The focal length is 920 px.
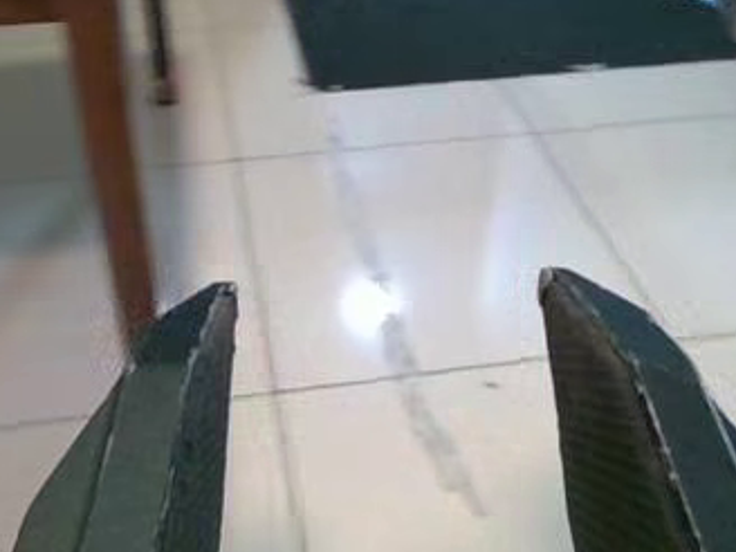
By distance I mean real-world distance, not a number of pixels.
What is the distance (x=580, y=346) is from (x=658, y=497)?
2.3 cm

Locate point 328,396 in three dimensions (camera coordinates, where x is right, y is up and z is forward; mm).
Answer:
(-51, -149, 1174)

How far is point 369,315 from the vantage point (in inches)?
50.47

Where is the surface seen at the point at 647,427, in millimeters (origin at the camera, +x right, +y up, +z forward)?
(24, -13, 83)

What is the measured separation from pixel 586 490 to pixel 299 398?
3.568 feet

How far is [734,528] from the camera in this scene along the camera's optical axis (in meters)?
0.075

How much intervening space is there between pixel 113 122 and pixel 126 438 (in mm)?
680

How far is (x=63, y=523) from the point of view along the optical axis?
7.6 centimetres

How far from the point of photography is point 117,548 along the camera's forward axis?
0.237ft

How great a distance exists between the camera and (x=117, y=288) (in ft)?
2.689

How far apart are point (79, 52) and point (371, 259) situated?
2.412 feet

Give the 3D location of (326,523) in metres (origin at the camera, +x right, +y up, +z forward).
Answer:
(-0.047, -0.271, 1.042)

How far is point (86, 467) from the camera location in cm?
8.1

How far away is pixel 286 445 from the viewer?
111.7 cm

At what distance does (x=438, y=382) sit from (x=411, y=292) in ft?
0.543

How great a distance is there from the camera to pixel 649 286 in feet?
4.425

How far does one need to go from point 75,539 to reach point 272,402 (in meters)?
1.100

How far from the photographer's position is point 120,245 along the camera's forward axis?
794 millimetres
